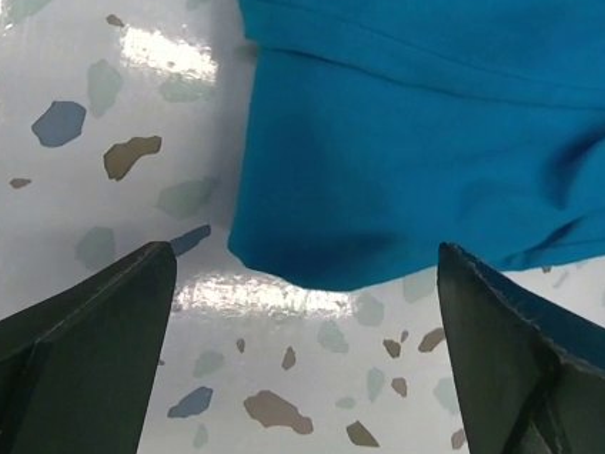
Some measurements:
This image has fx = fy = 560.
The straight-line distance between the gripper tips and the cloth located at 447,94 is 91 mm.
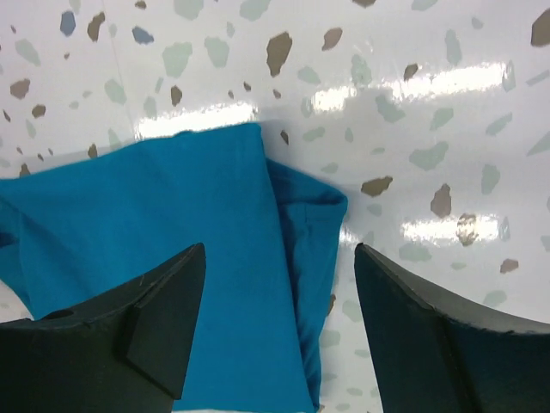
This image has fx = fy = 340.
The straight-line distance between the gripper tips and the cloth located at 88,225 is 169 mm.
